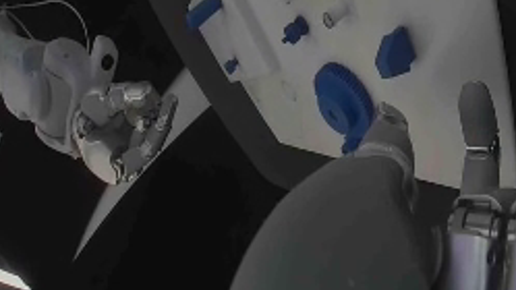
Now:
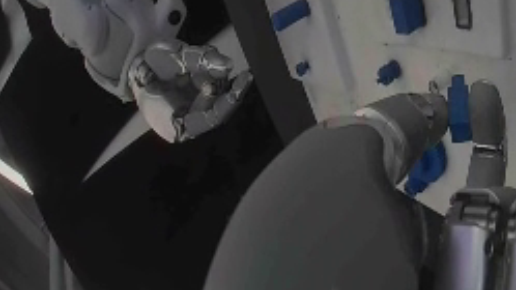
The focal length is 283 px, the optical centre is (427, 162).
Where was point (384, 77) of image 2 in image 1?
[290, 35]
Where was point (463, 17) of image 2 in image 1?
out of view
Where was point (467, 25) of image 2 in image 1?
out of view
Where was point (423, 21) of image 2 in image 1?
out of view
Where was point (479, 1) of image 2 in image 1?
out of view
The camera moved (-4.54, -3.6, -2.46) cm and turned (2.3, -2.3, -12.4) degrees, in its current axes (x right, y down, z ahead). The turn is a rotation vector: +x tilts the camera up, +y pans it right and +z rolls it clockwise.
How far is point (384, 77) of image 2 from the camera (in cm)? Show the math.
In image 1: (290, 35)
Lens distortion: too large to triangulate
Estimated depth ≈ 23.1 cm
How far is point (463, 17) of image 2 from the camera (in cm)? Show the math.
In image 1: out of view, so can't triangulate
Estimated depth ≈ 15.9 cm
